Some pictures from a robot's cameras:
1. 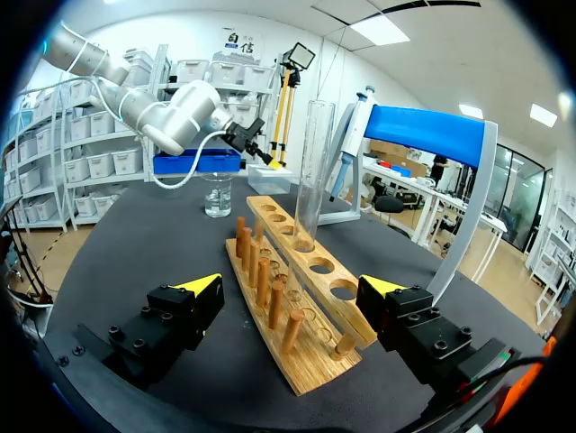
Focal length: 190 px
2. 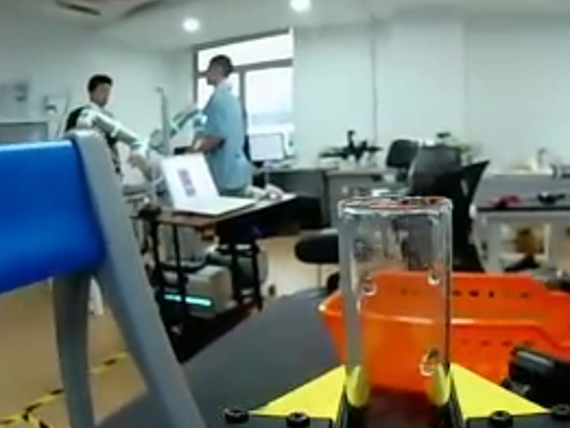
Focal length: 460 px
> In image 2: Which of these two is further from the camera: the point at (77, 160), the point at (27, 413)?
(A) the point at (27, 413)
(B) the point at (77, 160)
(A) the point at (27, 413)
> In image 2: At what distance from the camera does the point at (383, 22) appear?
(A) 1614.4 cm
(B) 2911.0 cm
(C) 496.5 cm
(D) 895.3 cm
(C) 496.5 cm
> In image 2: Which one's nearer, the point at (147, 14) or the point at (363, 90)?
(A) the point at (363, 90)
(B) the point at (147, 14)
(B) the point at (147, 14)
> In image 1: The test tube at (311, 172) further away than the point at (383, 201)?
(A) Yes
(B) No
(B) No
